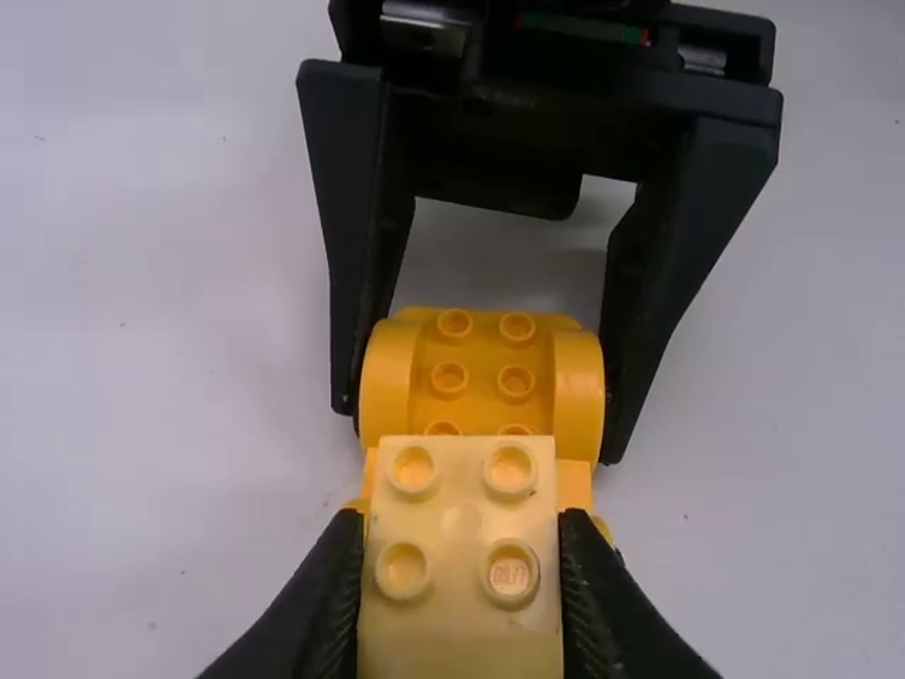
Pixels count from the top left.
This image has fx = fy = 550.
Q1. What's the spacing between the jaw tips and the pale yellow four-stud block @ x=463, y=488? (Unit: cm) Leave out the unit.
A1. 1.0

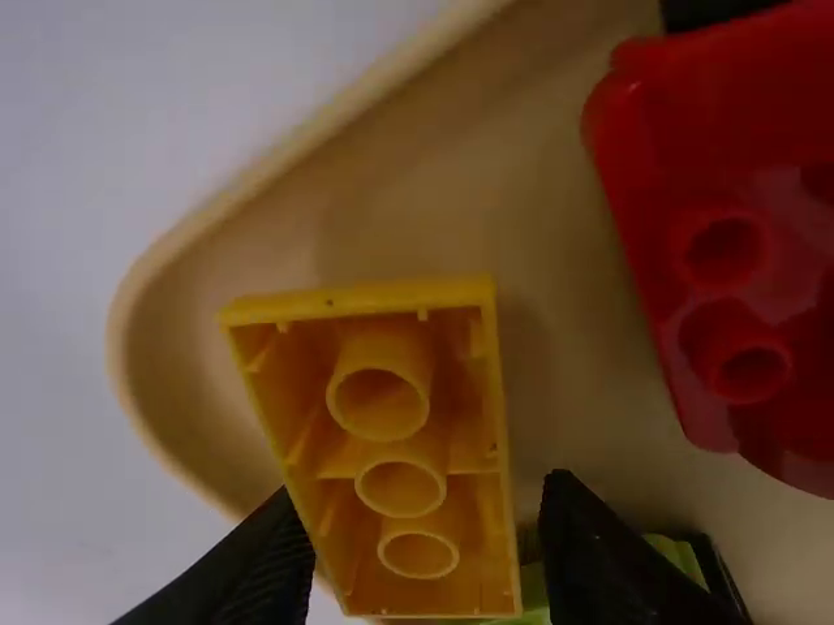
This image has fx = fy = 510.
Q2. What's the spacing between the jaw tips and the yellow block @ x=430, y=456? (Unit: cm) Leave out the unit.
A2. 3.1

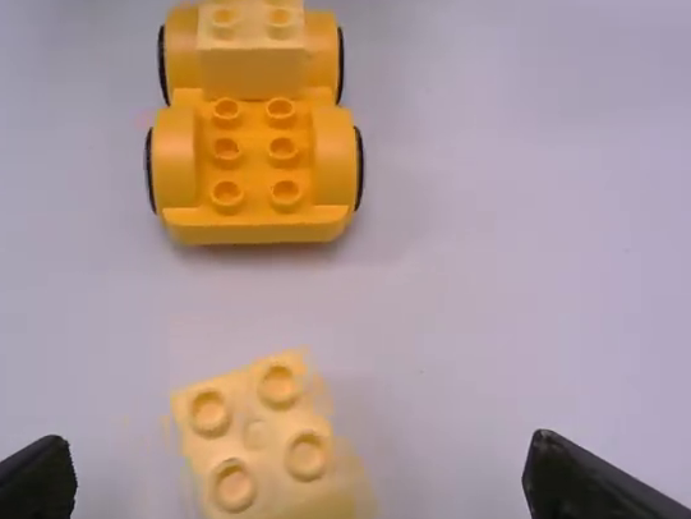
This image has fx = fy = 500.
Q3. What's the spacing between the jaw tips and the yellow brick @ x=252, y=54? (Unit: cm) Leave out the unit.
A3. 11.1

